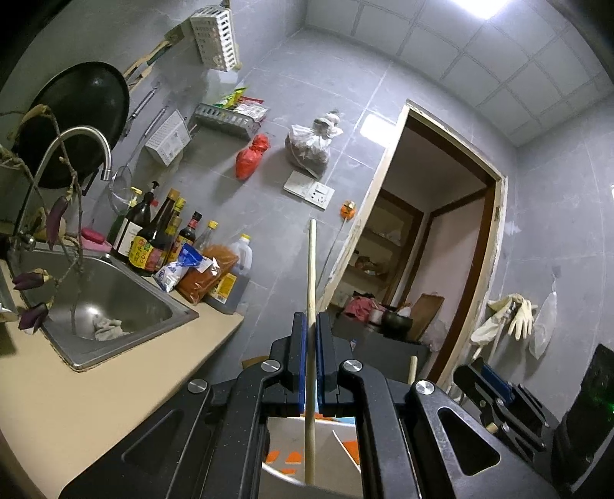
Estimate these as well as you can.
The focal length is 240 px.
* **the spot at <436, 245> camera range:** 180.6 centimeters
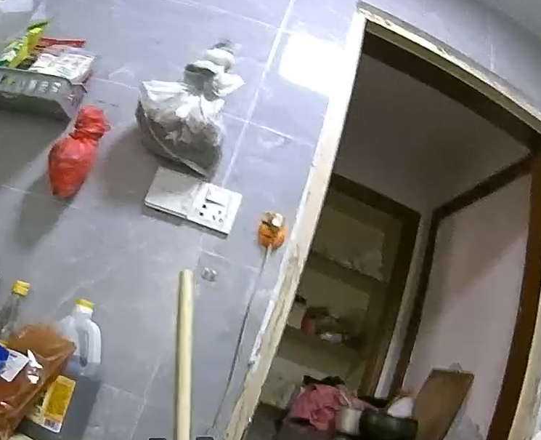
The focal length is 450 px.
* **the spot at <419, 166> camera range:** 237.5 centimeters
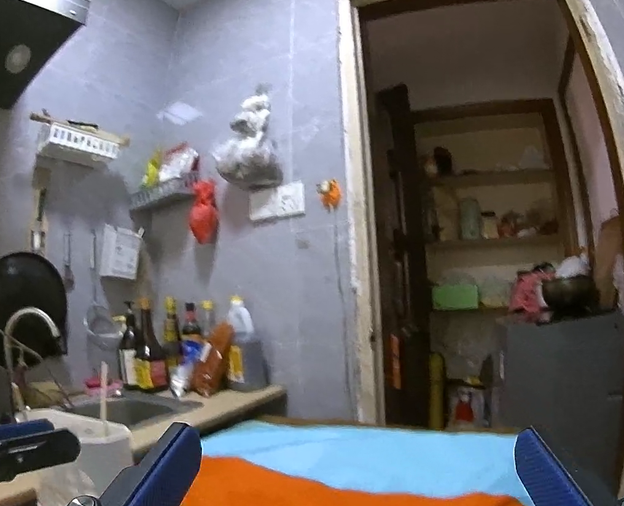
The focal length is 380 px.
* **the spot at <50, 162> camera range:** 93.1 centimeters
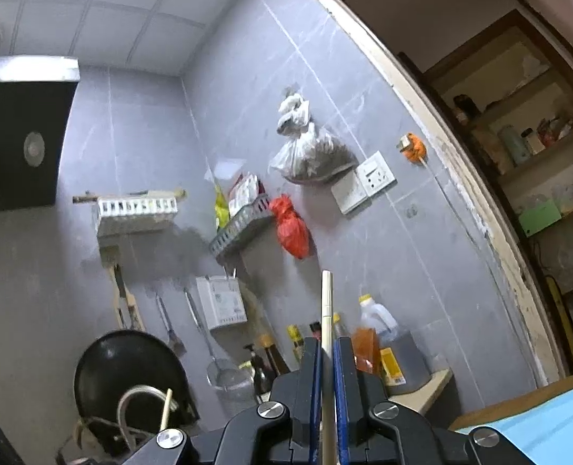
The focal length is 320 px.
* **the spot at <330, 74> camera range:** 84.7 centimeters
